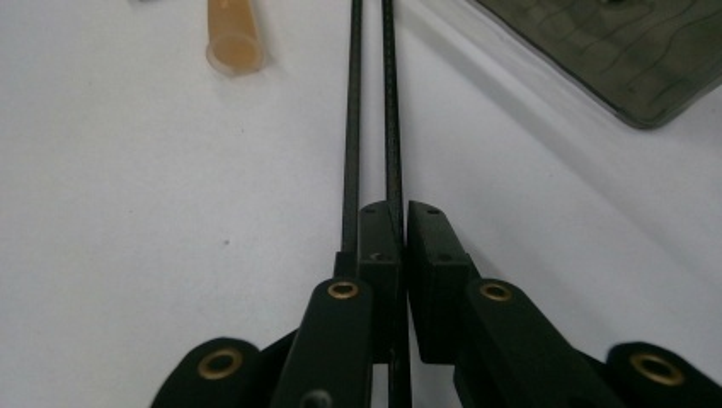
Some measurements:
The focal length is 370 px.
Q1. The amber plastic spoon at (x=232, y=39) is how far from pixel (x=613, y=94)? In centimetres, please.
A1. 14.2 centimetres

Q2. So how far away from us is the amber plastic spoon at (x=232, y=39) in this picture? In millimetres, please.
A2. Its depth is about 138 millimetres.

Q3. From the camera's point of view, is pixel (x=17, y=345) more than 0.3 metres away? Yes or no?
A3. No

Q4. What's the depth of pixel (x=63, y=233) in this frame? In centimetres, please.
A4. Looks like 12.7 centimetres.

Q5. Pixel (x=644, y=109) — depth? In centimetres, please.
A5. 13.0 centimetres, roughly.

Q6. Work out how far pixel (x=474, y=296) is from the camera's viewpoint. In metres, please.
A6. 0.067 metres, roughly.

